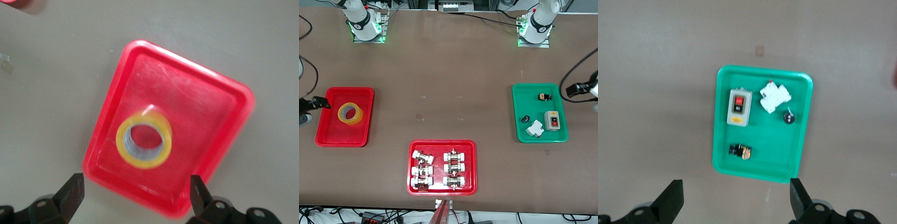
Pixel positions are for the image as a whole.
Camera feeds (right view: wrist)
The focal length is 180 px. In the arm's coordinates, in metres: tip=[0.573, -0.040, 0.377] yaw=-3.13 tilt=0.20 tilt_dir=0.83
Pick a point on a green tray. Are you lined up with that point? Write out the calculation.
Green tray: pixel (761, 165)
Spot straight below the gripper: (762, 107)
Error right in the picture: about -0.005 m
Error up in the picture: about -0.195 m
Picture right, in the arm's axes = (cos(yaw), sin(yaw)) = (cos(-3.13), sin(-3.13)) = (-1.000, -0.012)
Picture up, in the arm's axes = (-sin(yaw), cos(yaw)) = (0.012, -1.000)
Move = error right * picture right + error up * picture up = -0.005 * (-1.000, -0.012) + (-0.195) * (0.012, -1.000) = (0.003, 0.195) m
New position = tip + move = (0.573, -0.040) + (0.003, 0.195) = (0.576, 0.155) m
Length of the move = sqrt(0.003^2 + 0.195^2) = 0.195 m
Lined up (within 0.02 m)? 0.195 >= 0.02, so no
